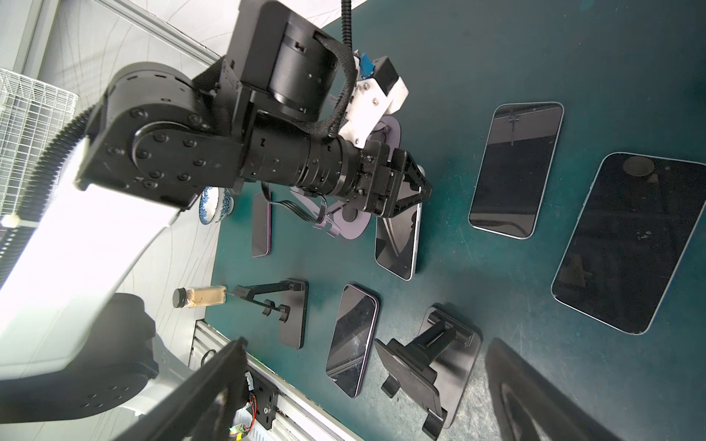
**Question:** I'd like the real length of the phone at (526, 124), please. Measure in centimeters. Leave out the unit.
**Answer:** 15.2

